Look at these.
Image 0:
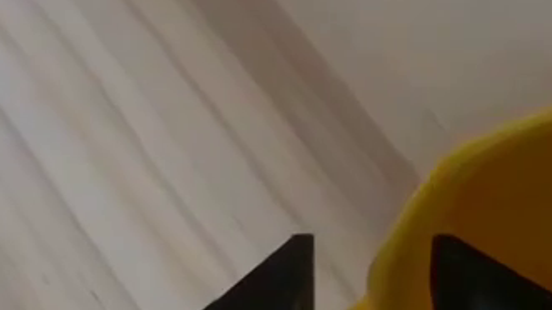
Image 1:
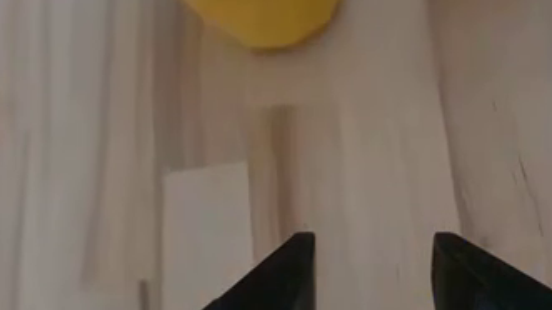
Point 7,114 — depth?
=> 29.5 centimeters
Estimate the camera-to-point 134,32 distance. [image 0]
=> 24.6 centimeters
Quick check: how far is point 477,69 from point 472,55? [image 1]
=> 0.7 centimeters
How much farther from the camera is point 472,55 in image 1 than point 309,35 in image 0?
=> 4.2 centimeters
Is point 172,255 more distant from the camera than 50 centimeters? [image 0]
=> No
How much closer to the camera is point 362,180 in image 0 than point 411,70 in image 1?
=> 5.0 centimeters
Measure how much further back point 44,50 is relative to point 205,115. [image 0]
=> 3.7 centimeters
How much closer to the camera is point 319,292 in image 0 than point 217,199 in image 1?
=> 3.9 centimeters
